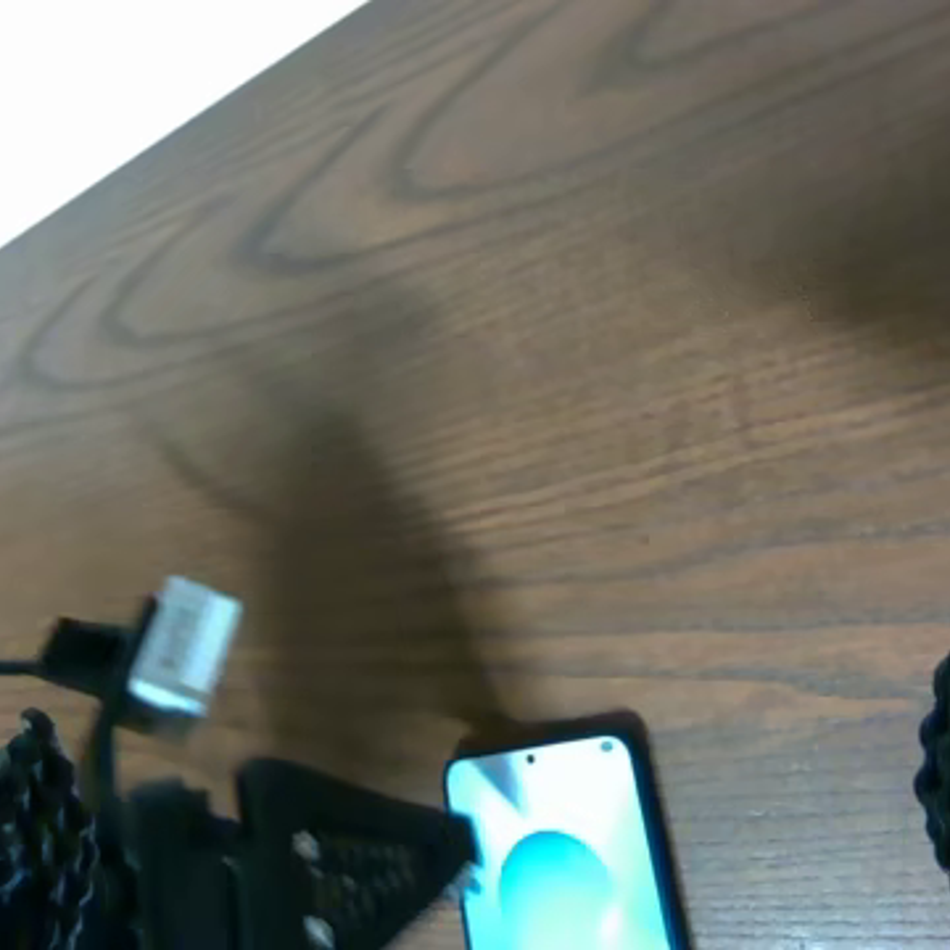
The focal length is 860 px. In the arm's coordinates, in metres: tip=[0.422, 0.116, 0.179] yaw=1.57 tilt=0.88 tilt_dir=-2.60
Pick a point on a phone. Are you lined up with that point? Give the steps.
Phone: pixel (547, 782)
Going straight down, the gripper lands at: (819, 750)
Gap right in the image ≈ -0.085 m
Gap up in the image ≈ -0.011 m
Image right, in the arm's axes = (cos(yaw), sin(yaw)) = (cos(1.57), sin(1.57)) = (0.001, 1.000)
Image up, in the arm's axes = (-sin(yaw), cos(yaw)) = (-1.000, 0.001)
Move = gap right × image right + gap up × image up = -0.085 × (0.001, 1.000) + (-0.011) × (-1.000, 0.001) = (0.011, -0.085) m
New position = tip + move = (0.422, 0.116) + (0.011, -0.085) = (0.433, 0.031) m
Distance to move = √(0.011² + (-0.085)²) = 0.086 m
Lined up (within 0.02 m)? 0.086 ≥ 0.02, so no
